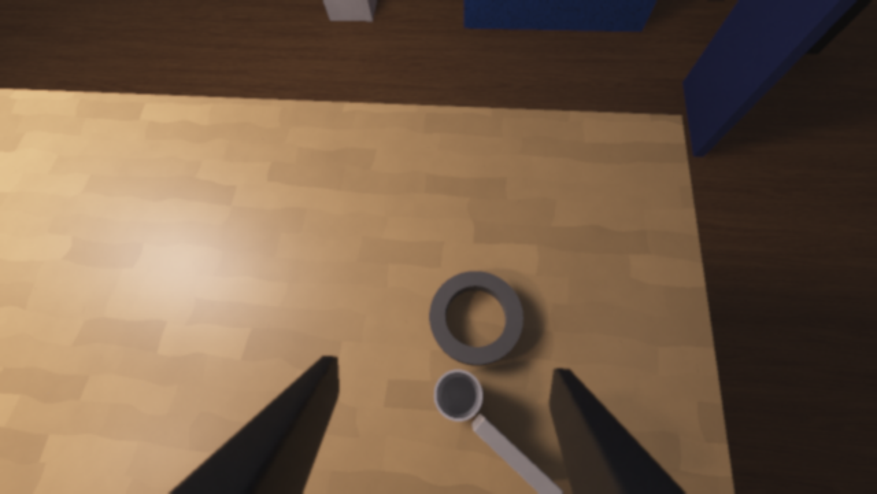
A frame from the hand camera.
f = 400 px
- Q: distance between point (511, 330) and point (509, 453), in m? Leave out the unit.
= 0.154
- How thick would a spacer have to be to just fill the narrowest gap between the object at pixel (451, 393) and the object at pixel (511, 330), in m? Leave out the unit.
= 0.012
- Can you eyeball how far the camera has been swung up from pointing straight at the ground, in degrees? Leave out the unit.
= 21
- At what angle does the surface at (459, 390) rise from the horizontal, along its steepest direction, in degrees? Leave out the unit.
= 0
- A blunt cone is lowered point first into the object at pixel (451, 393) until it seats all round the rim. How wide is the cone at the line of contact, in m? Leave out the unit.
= 0.048
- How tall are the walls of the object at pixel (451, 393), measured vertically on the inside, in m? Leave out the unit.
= 0.049
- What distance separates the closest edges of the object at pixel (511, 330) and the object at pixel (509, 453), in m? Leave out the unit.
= 0.055
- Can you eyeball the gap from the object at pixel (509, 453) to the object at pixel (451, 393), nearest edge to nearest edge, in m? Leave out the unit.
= 0.006
